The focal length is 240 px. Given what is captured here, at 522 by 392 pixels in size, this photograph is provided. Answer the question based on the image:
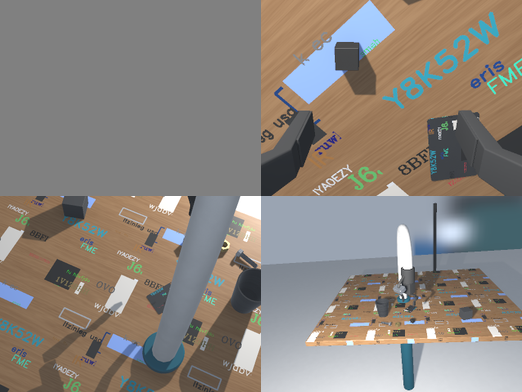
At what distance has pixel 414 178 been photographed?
0.29 metres

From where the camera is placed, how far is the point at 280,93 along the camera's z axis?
0.744 feet

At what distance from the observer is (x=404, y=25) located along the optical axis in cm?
20.8

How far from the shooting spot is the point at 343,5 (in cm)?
19.5

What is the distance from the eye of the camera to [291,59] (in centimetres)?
21.2
